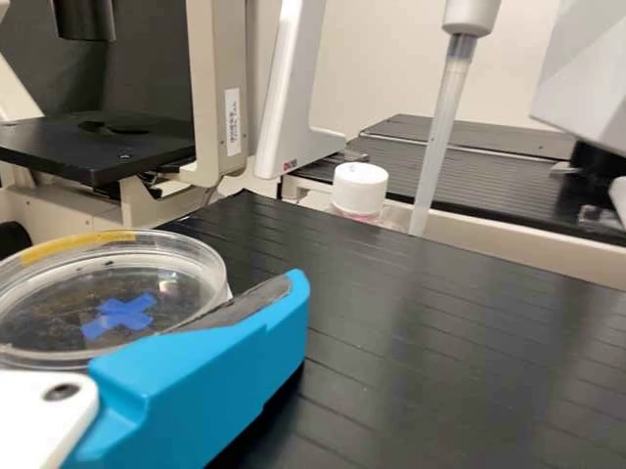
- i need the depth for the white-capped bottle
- Around 0.301 m.
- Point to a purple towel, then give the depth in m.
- I can't tell, because I don't see any purple towel.
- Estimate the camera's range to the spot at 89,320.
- Approximately 0.179 m.
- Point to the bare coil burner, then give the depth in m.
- This photo doesn't show any bare coil burner.
